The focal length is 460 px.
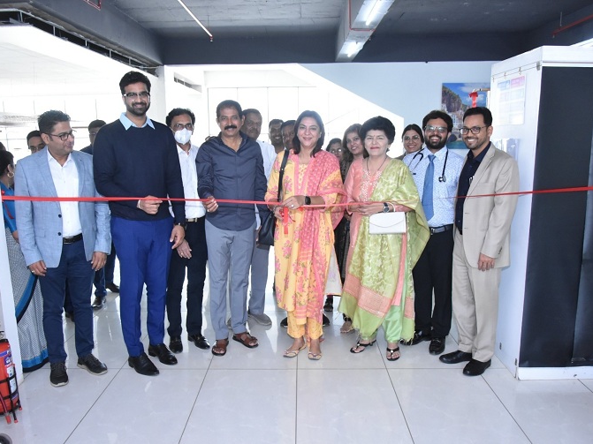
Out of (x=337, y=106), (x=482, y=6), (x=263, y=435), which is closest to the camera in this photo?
(x=263, y=435)

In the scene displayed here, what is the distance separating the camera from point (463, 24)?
8.13m

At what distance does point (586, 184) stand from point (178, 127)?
2681 mm

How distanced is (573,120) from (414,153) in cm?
103

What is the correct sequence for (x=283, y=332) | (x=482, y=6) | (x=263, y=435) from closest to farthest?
(x=263, y=435)
(x=283, y=332)
(x=482, y=6)

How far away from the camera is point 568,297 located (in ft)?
9.36

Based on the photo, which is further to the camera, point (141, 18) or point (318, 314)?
point (141, 18)

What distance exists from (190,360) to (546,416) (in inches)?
85.4

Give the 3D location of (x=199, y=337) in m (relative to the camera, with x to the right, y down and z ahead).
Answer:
(-0.71, 0.85, 3.32)

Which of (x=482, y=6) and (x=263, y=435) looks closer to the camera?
(x=263, y=435)

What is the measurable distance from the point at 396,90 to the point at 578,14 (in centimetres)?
302

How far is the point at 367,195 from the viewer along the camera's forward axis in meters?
3.06

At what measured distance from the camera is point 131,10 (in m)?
7.10

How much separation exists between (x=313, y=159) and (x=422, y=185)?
82 cm

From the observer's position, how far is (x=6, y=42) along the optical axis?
5484 mm

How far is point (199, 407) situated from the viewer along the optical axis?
2.54 m

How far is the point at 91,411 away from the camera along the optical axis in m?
2.50

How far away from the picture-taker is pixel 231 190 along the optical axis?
3.08 m

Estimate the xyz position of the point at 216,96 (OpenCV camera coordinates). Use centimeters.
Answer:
(-229, -361, 1307)

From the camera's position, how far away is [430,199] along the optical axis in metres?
3.14

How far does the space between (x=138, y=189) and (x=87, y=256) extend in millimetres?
539

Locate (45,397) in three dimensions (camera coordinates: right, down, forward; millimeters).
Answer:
(-1475, 1034, 2645)

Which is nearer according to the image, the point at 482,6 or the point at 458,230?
the point at 458,230
